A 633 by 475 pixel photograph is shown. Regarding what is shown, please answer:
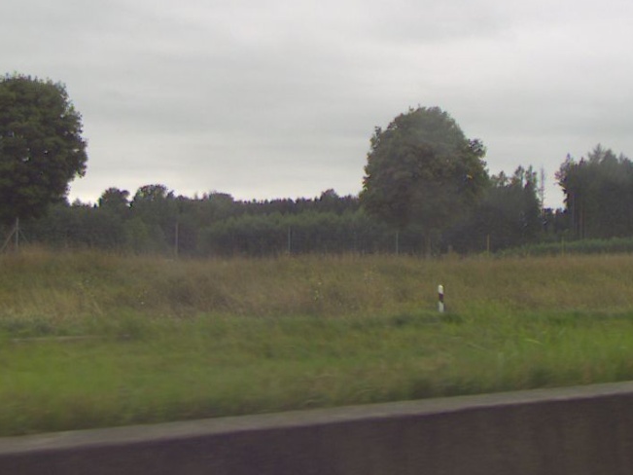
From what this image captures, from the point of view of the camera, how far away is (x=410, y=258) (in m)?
38.7

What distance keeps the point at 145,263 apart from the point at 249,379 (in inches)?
1084

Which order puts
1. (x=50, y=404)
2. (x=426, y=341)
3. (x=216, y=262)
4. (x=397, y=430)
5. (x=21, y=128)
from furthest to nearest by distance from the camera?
(x=21, y=128) > (x=216, y=262) > (x=426, y=341) > (x=397, y=430) > (x=50, y=404)

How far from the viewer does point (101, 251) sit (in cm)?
3052

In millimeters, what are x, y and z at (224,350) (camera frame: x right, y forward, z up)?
(-509, 5178, -589)

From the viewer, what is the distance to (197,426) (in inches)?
119

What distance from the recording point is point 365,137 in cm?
5118

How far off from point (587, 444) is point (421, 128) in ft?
152

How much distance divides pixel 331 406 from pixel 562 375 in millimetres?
1217

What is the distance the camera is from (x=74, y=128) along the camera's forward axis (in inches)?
1510

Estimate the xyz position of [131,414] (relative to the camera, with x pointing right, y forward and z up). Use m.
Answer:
(-0.59, 2.99, -0.54)

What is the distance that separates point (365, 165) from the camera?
166ft

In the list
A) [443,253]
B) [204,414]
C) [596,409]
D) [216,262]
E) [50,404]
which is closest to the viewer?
[50,404]

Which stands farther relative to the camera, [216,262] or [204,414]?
[216,262]

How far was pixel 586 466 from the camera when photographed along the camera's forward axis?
3.84m

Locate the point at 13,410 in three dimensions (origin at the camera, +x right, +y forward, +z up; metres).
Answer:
(-0.93, 2.85, -0.51)

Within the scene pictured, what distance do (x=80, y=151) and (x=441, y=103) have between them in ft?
64.9

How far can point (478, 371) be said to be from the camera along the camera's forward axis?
4.00 m

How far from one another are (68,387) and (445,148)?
153 feet

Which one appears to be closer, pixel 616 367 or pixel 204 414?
pixel 204 414

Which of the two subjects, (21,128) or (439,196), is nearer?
(21,128)

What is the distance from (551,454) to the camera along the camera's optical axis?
3735 mm

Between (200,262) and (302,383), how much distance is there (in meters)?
27.4
